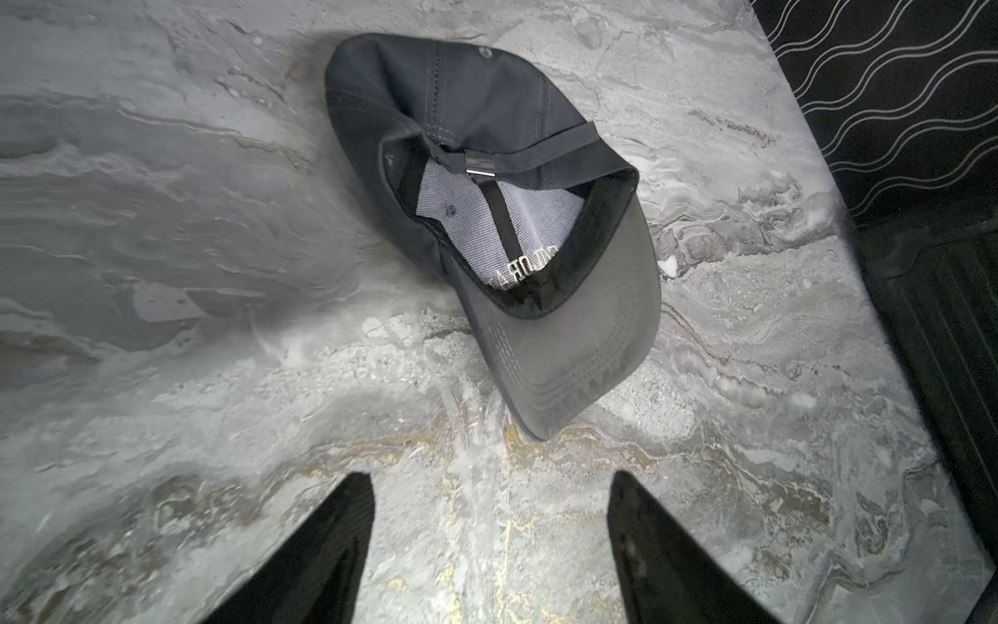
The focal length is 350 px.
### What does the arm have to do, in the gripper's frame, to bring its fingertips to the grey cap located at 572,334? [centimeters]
right by 5.5 cm, down by 4.1 cm and forward by 13.8 cm

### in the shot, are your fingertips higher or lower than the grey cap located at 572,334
lower

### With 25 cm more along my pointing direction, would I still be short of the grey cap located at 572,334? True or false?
false

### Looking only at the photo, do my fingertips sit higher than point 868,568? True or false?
true

